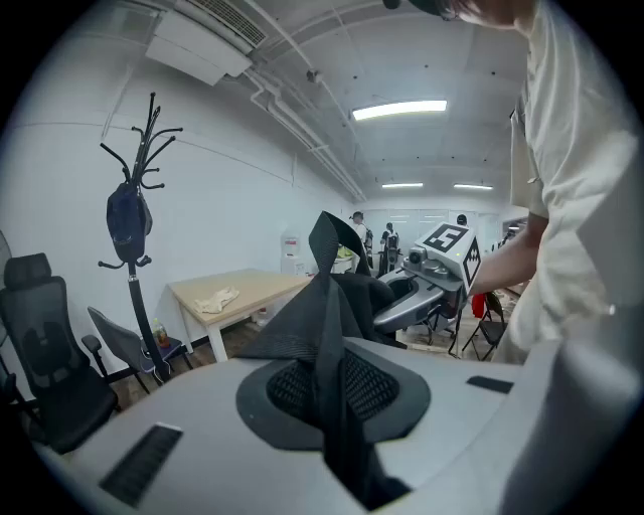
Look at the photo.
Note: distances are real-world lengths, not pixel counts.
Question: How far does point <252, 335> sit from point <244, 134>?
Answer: 2.69 m

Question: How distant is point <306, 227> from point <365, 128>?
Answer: 2.64 m

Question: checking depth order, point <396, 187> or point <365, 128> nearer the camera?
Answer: point <365, 128>

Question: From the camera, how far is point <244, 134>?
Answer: 1.54 m

